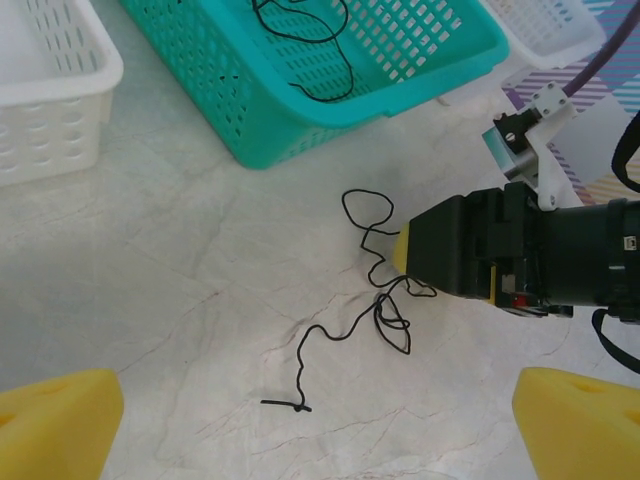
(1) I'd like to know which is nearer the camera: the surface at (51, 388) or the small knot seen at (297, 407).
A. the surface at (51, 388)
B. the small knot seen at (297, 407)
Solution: A
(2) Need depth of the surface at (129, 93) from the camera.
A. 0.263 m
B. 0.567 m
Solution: A
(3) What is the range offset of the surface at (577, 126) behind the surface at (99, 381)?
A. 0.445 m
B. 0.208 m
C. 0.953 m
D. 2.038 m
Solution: A
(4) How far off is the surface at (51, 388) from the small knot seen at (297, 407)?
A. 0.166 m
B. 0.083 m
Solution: A
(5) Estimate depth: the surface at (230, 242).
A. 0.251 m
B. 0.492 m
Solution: A
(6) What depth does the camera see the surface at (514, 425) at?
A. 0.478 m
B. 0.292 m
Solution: B
